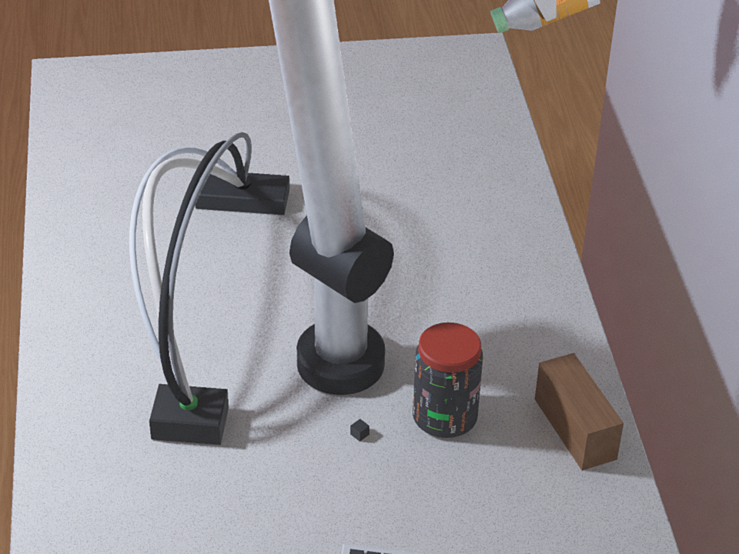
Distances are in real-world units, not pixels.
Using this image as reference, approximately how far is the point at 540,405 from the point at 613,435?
4.95 inches

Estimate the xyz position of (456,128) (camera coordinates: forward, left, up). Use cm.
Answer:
(245.1, -13.0, 22.4)

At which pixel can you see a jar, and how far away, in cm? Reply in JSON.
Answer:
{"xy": [447, 380], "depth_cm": 190.7}

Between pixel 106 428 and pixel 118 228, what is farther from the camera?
pixel 118 228

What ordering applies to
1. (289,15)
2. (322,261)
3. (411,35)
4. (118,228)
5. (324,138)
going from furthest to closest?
(411,35) > (118,228) > (322,261) > (324,138) > (289,15)

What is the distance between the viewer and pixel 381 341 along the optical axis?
6.741 ft

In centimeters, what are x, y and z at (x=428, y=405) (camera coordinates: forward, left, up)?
(194.6, -7.0, -15.4)

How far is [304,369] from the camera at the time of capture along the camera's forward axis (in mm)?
2028

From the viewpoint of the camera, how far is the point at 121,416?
6.554 feet

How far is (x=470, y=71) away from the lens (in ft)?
8.40

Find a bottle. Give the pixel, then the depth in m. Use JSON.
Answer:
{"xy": [533, 14], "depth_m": 2.000}

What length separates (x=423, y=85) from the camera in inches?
99.72

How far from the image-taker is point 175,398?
193.9cm

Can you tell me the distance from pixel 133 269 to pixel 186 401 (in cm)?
17.1

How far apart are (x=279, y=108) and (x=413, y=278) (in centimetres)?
43.0

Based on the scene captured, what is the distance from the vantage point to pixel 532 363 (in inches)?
81.87

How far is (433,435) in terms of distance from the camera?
6.477 ft

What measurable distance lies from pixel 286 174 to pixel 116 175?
0.25m

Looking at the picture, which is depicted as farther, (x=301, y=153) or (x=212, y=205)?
(x=212, y=205)
